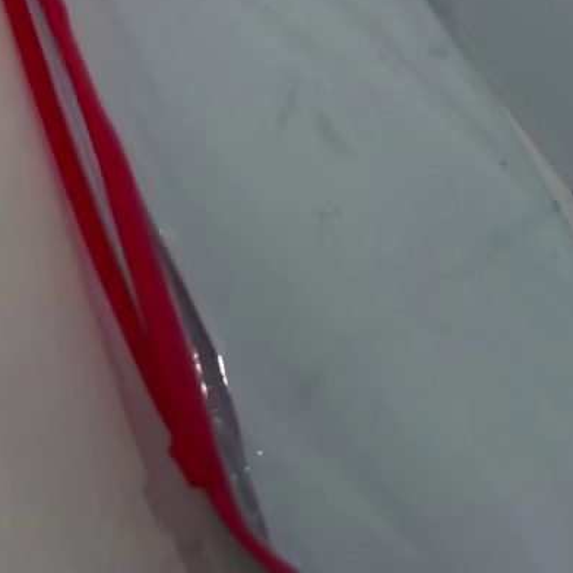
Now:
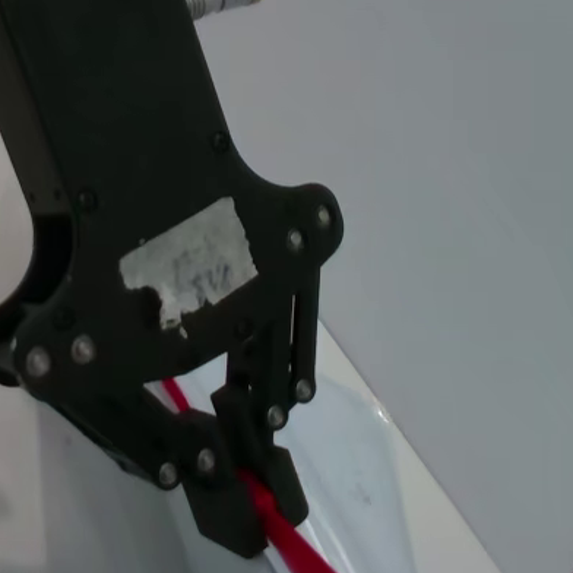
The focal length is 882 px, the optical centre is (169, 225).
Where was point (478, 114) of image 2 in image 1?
out of view
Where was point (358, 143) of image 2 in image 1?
out of view
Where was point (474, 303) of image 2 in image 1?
out of view
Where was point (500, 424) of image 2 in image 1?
out of view
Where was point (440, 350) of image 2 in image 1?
out of view
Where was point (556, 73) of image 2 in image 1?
out of view
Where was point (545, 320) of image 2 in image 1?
out of view
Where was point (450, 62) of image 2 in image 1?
out of view
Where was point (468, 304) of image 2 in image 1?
out of view
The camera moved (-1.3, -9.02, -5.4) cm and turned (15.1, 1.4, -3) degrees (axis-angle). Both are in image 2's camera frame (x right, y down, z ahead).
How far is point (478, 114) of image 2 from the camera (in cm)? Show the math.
Same point in image 1: out of view, so can't triangulate
Depth ≈ 43.5 cm
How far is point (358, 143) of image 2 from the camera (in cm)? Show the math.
Same point in image 1: out of view, so can't triangulate
Depth ≈ 48.1 cm
